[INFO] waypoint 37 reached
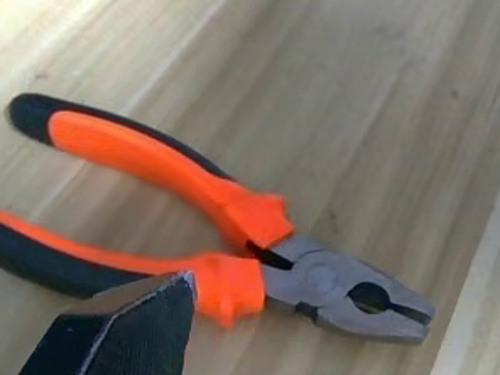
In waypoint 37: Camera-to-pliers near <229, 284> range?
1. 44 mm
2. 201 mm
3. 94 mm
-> 2
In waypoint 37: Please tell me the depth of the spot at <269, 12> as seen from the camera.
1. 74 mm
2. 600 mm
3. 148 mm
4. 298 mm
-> 4
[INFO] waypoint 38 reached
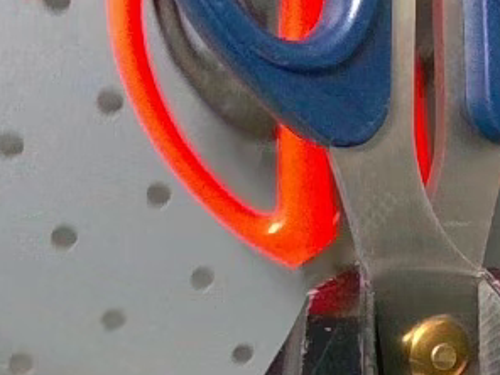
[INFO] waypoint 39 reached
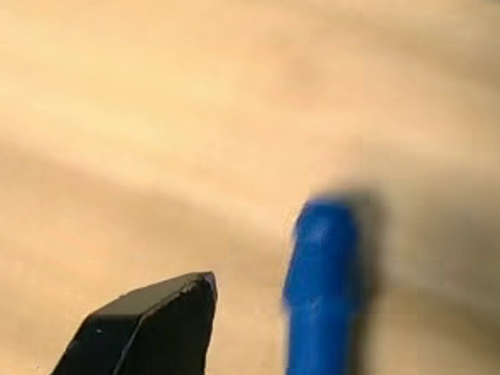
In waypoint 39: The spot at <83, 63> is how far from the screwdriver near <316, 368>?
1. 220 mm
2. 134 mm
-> 2
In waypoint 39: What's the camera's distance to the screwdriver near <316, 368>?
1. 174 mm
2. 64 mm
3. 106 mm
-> 1
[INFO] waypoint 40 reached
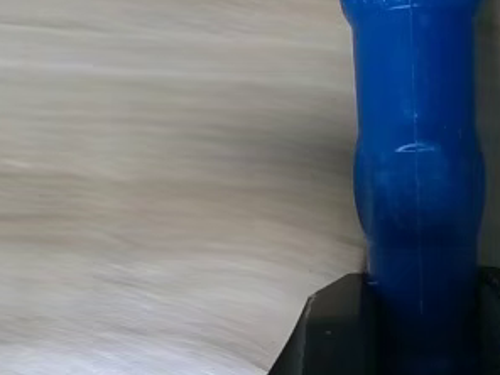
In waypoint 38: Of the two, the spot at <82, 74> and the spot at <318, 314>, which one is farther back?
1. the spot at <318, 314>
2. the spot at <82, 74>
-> 2
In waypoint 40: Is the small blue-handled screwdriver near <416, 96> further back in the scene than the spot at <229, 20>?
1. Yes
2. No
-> 2
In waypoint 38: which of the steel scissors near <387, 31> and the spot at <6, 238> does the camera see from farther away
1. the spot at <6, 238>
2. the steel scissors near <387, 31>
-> 1
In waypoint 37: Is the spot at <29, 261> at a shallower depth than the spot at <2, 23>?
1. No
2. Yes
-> 2
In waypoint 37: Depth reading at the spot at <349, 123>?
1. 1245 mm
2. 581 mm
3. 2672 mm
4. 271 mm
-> 4
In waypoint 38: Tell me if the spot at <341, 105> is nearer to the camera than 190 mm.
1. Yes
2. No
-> 1
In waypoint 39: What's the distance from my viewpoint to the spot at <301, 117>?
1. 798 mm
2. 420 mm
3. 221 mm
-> 3
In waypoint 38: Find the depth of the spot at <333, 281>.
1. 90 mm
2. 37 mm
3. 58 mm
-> 1
